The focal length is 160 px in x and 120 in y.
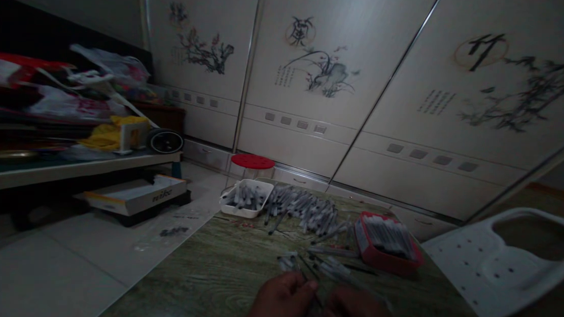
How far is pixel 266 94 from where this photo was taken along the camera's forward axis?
137.4cm

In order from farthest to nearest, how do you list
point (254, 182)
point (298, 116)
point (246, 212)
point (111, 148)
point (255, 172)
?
1. point (255, 172)
2. point (298, 116)
3. point (111, 148)
4. point (254, 182)
5. point (246, 212)

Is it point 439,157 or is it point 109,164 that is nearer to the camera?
point 109,164

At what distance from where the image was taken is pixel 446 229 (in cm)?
112.5

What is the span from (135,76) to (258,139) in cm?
103.1

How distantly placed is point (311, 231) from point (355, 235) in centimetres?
14.3

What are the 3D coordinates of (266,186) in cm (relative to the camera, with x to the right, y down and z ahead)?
(-5.9, 14.5, 61.3)

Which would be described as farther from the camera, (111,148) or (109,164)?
(111,148)

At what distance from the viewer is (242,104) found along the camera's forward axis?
145.5cm

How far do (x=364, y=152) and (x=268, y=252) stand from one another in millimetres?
1079

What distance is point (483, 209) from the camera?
1.048 meters

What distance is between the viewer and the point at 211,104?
1599 mm

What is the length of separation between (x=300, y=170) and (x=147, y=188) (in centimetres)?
114.6

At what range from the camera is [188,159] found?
202.4 centimetres

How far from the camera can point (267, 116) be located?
141.6 cm

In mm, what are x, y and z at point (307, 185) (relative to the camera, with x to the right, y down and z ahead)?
(220, 316, 1376)

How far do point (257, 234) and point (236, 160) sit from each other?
856mm

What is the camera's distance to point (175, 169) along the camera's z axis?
1.287m

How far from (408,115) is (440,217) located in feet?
3.494

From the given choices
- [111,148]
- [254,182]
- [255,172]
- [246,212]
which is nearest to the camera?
[246,212]

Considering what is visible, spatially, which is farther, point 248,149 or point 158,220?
point 248,149

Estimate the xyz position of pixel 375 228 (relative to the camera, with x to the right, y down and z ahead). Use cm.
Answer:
(26.4, 26.1, 41.1)

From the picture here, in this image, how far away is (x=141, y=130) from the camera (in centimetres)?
107.2
